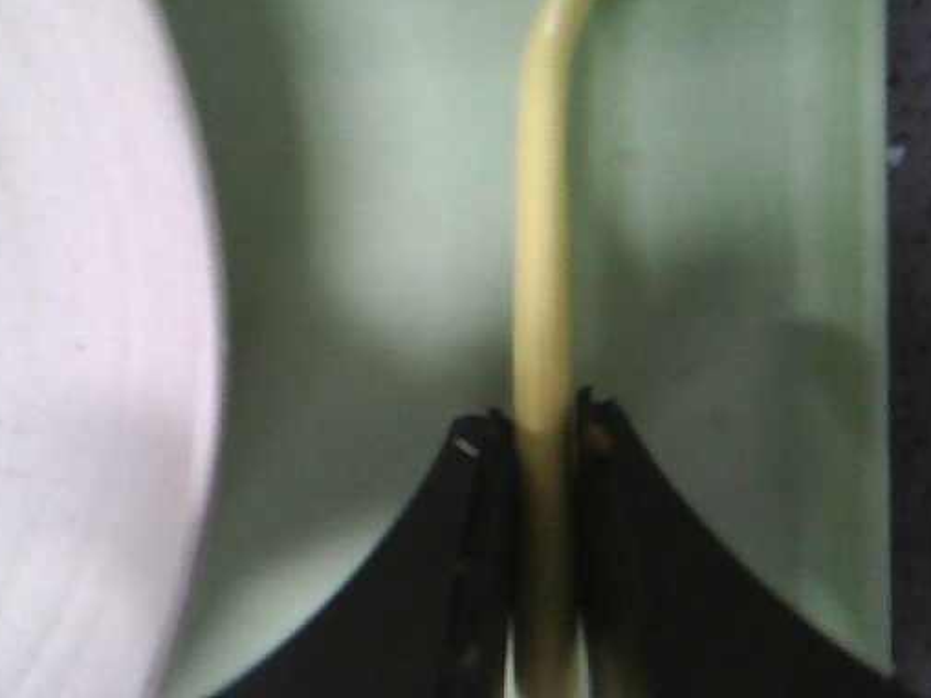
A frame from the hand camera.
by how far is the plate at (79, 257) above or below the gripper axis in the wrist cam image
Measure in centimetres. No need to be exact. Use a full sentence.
In the gripper's frame, the plate at (79, 257)'s up/down displacement from the approach line is 2 cm up.

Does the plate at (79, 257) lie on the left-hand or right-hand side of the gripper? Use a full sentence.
To reach the plate at (79, 257), the hand has to go left.

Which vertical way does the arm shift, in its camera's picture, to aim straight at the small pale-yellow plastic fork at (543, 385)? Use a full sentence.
To face the small pale-yellow plastic fork at (543, 385) head-on, the arm should shift in its camera frame up.

